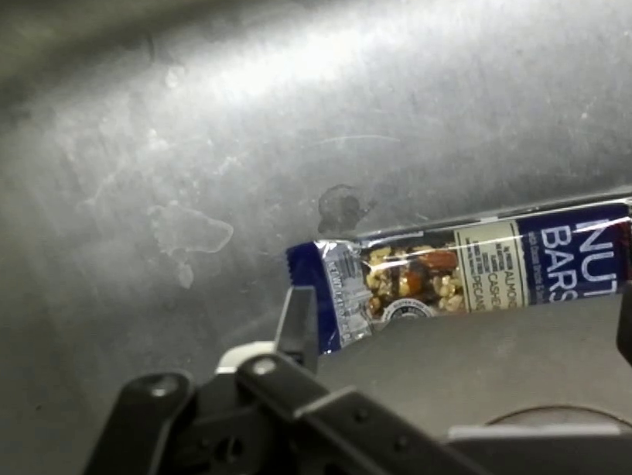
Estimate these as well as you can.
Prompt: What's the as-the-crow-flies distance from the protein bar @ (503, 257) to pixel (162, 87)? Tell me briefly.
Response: It comes to 14.9 centimetres.

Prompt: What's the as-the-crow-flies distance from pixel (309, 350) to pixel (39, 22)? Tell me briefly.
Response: It comes to 16.7 centimetres.

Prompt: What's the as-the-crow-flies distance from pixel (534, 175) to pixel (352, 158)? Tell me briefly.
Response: It comes to 7.2 centimetres.

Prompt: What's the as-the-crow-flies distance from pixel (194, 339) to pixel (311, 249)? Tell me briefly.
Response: It comes to 7.2 centimetres.

